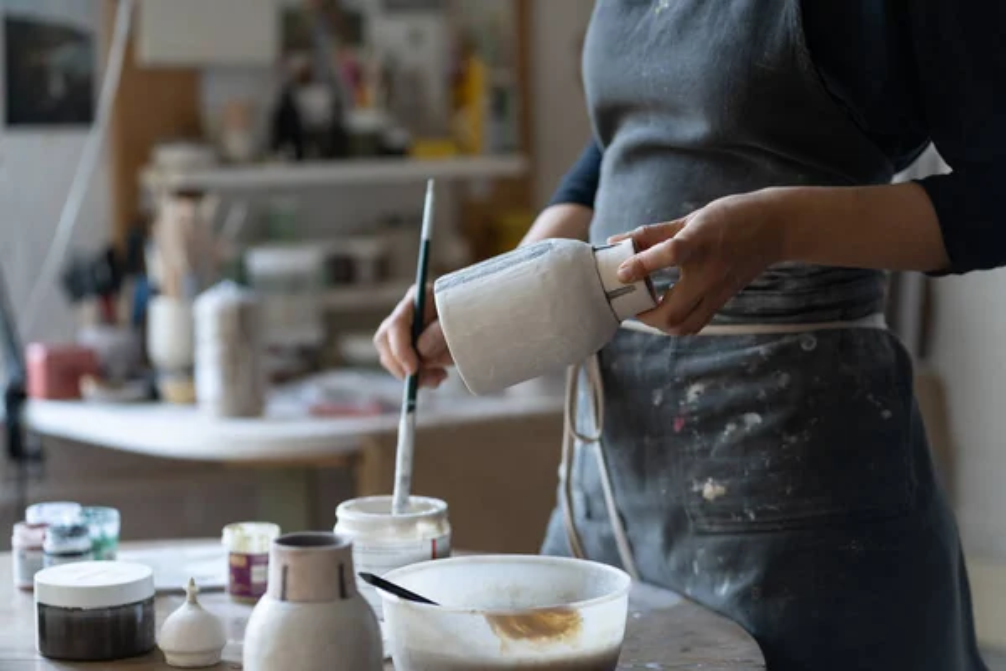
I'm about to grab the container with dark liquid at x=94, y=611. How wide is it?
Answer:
Roughly 0.08 meters.
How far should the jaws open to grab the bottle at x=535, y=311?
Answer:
Roughly 0.08 meters.
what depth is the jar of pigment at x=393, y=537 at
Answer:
Roughly 1.72 meters.
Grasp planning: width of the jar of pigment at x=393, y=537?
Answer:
Roughly 0.07 meters.
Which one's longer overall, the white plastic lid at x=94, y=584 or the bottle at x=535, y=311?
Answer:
The bottle.
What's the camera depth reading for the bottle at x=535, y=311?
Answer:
Roughly 1.61 meters.
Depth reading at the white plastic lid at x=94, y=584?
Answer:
Roughly 1.67 meters.
